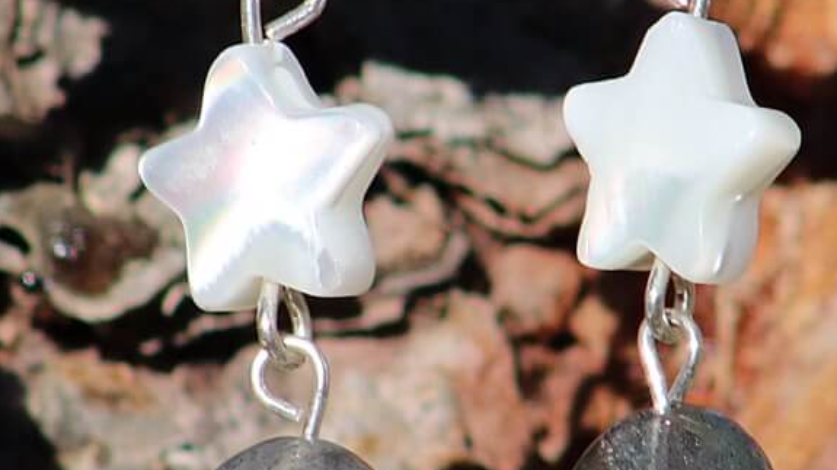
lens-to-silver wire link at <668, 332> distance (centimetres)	12.7
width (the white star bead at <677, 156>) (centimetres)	1.0
